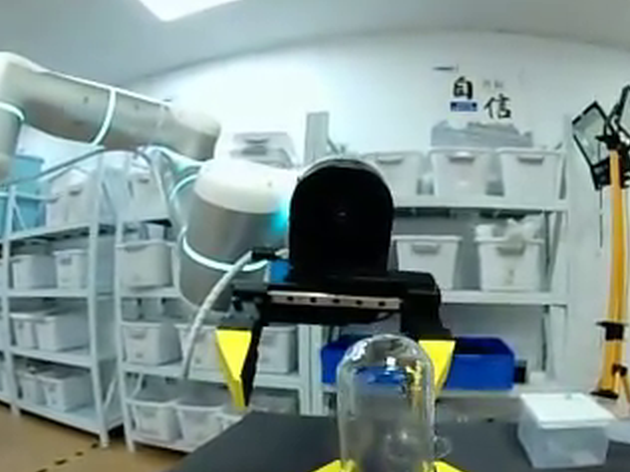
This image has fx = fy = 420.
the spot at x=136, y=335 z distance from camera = 215 centimetres
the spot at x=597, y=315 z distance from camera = 192 centimetres
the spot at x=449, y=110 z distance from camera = 235 centimetres
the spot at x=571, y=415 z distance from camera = 40 centimetres
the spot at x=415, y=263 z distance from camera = 179 centimetres
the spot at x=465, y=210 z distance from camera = 189 centimetres
